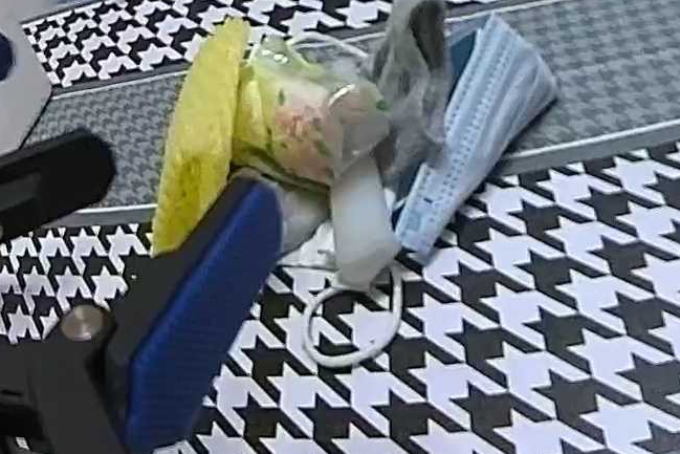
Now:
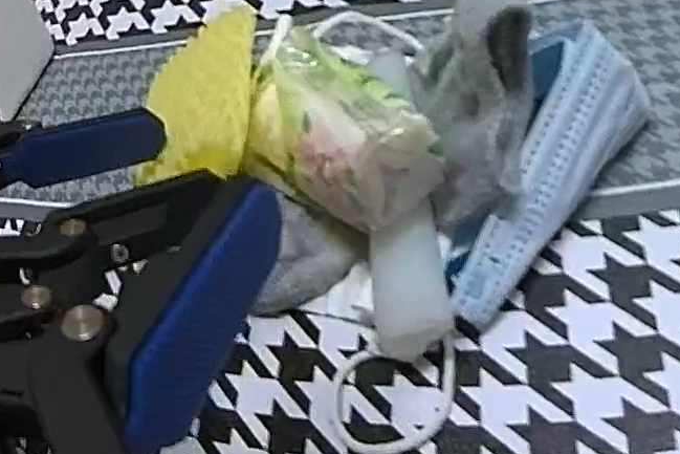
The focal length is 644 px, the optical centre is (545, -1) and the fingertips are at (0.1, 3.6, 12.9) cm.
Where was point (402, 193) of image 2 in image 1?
[356, 141]
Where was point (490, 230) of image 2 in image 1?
[423, 176]
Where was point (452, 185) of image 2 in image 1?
[392, 144]
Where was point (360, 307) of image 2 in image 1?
[324, 251]
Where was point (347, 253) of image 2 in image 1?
[313, 212]
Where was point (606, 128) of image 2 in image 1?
[514, 98]
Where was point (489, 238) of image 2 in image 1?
[423, 183]
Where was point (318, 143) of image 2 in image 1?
[290, 109]
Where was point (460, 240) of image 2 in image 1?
[401, 192]
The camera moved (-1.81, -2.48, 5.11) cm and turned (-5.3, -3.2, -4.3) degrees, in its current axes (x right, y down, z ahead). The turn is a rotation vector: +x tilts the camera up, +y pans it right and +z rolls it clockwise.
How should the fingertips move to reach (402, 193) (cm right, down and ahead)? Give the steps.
Match in image 1: (356, 141)
Lens distortion: small
Without the rotation = (356, 141) rotated by (5.3, 3.2, 4.3) degrees = (389, 65)
Parallax in y = 65 − 193 = -128 px
Pixels from centre = 65 − (-1) = 66 px
Depth = (focal length × move down − pixels from centre × move ahead) ÷ parallax = (644 × (-2.48) − 66 × 5.11) ÷ (-128) = (-1597.12 − 337.26) ÷ (-128) = -1934.38 ÷ (-128) = 15.1 cm
Right of the camera ≈ -3.5 cm
Down from the camera ≈ 4.8 cm
From the fingertips = (right, down, depth) − fingertips = (-3.5, 4.8, 15.1) − (0.1, 3.6, 12.9) = (-3.6, 1.2, 2.2) cm
Is that point where the fingertips would close? no
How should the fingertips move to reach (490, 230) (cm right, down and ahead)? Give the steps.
Match in image 1: (423, 176)
Lens distortion: small
Without the rotation = (423, 176) rotated by (5.3, 3.2, 4.3) degrees = (452, 104)
Parallax in y = 104 − 230 = -126 px
Pixels from centre = 104 − (-1) = 105 px
Depth = (focal length × move down − pixels from centre × move ahead) ÷ parallax = (644 × (-2.48) − 105 × 5.11) ÷ (-126) = (-1597.12 − 536.55) ÷ (-126) = -2133.67 ÷ (-126) = 16.9 cm
Right of the camera ≈ -1.5 cm
Down from the camera ≈ 6.4 cm
From the fingertips = (right, down, depth) − fingertips = (-1.5, 6.4, 16.9) − (0.1, 3.6, 12.9) = (-1.6, 2.8, 4.0) cm
Is that point where the fingertips would close? no
